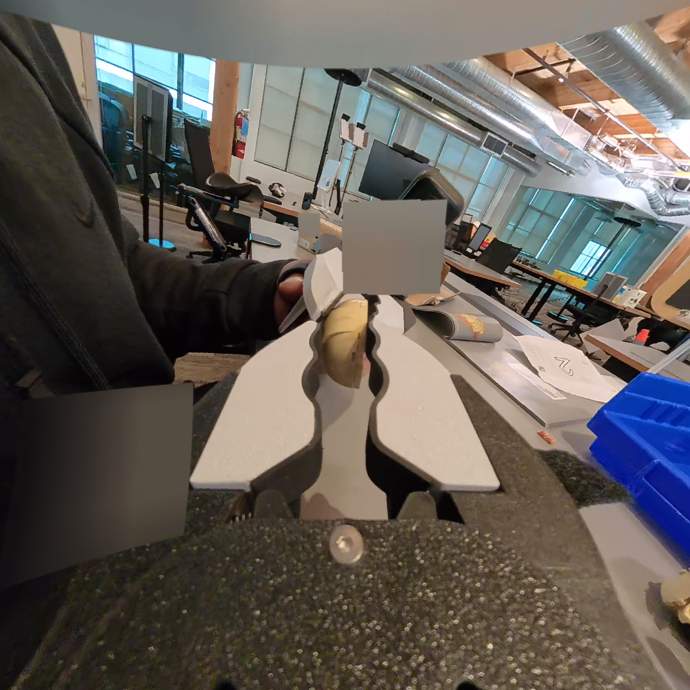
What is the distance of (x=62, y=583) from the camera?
0.118 m

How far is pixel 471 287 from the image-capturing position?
3.263 feet

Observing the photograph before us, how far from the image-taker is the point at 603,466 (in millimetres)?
315

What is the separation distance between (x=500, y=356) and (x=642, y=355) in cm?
176.5

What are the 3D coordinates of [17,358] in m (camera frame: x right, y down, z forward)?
(-0.130, 0.005, 0.115)

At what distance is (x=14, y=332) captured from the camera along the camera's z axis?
4.52 inches

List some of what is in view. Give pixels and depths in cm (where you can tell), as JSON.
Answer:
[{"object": "small orange brick", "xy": [546, 437], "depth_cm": 32.3}, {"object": "blue bin", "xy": [642, 440]}]

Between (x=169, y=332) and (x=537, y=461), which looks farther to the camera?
(x=169, y=332)

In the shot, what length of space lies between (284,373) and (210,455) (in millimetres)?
33

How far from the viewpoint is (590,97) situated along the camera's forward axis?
3.910 meters

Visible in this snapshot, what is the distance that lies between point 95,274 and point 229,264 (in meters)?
0.152

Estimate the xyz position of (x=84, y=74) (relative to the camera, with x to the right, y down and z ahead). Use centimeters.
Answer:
(-255.0, -265.2, 283.5)

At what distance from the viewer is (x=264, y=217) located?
2049mm

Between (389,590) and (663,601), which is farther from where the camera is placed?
(663,601)

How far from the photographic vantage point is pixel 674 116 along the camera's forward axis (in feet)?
9.859

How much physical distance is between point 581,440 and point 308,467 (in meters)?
0.411

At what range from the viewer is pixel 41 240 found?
0.132 metres

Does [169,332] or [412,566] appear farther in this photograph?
[169,332]
